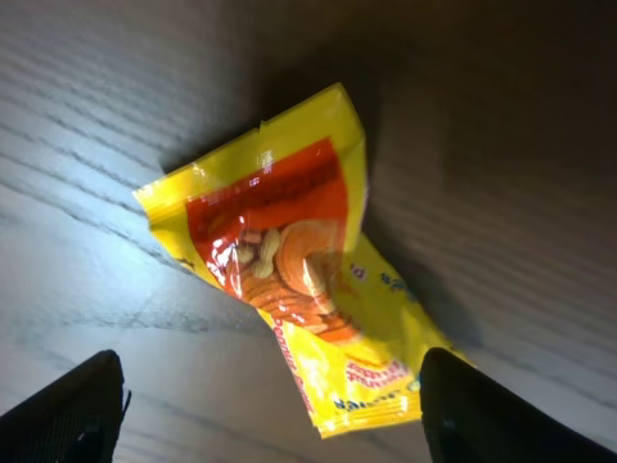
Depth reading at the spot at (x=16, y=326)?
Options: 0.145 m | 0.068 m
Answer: 0.145 m
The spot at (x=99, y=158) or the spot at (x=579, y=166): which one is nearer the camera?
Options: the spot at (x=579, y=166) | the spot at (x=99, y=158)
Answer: the spot at (x=99, y=158)
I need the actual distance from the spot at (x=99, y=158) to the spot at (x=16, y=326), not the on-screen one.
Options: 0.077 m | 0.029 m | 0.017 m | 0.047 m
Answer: 0.077 m
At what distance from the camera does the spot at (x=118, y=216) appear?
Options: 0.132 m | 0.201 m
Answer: 0.132 m
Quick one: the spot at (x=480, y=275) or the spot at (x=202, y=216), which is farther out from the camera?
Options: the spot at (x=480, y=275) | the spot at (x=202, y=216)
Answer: the spot at (x=480, y=275)
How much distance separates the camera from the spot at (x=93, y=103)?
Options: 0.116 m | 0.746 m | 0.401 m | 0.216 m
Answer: 0.116 m
